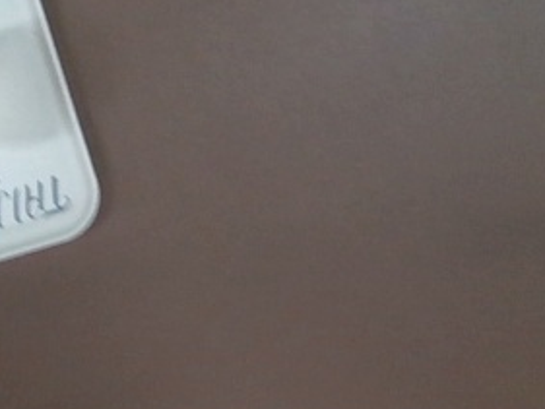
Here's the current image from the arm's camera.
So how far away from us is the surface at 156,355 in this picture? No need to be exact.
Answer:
About 0.52 m.
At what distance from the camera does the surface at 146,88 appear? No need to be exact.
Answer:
About 0.50 m.
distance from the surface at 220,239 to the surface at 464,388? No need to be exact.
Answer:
About 0.21 m.
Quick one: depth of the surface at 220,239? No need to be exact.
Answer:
About 0.52 m.
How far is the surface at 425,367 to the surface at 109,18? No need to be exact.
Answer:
About 0.32 m.
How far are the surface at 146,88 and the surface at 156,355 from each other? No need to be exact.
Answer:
About 0.18 m.
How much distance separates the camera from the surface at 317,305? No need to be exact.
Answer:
About 0.53 m.
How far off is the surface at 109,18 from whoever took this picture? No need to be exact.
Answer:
About 0.49 m.
